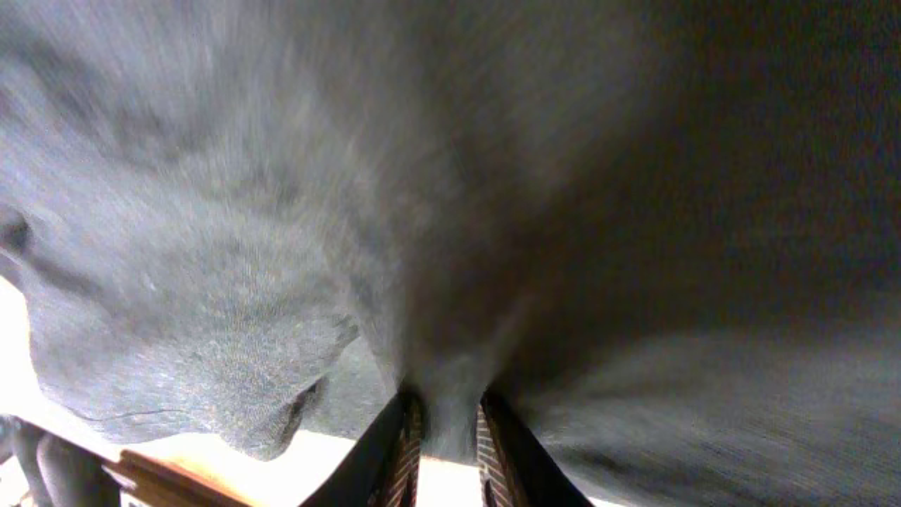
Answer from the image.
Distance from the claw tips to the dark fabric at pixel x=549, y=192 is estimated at 5.1cm.
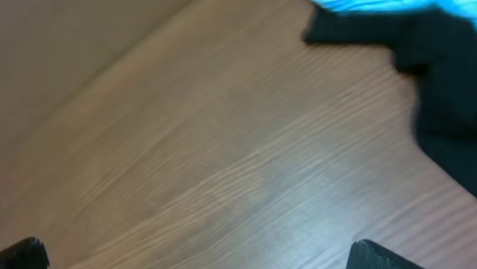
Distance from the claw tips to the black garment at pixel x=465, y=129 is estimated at 38.1cm.
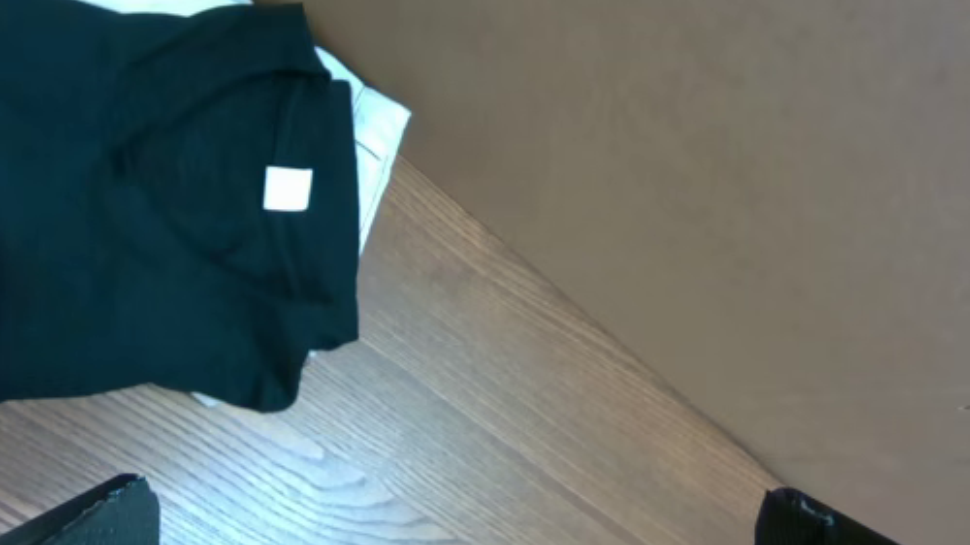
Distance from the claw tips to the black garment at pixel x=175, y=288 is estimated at 31.1cm.
